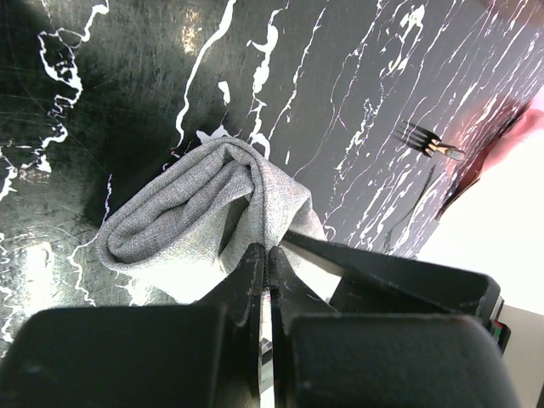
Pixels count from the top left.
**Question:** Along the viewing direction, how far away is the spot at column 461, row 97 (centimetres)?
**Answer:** 34.7cm

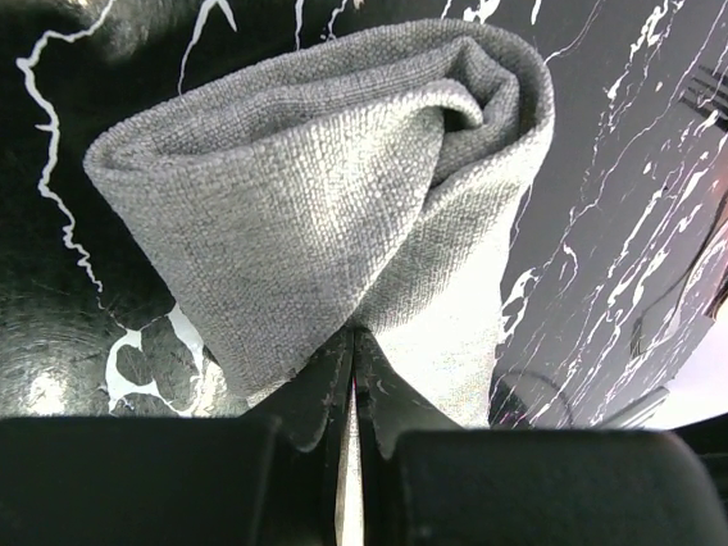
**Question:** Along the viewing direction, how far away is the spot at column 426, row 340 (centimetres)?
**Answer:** 16.0cm

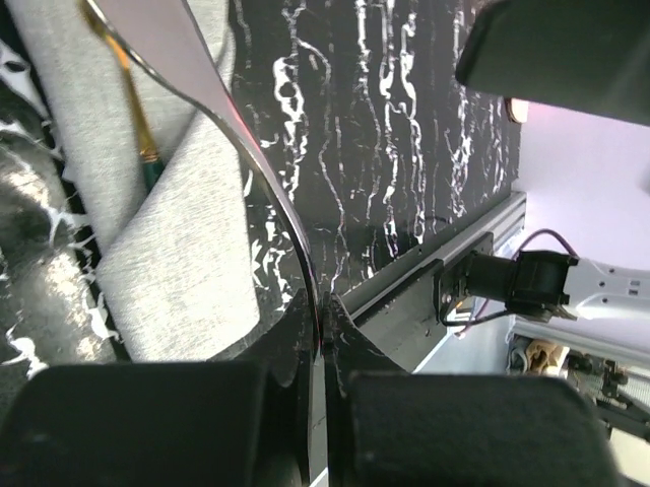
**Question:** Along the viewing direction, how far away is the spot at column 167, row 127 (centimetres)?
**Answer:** 20.1cm

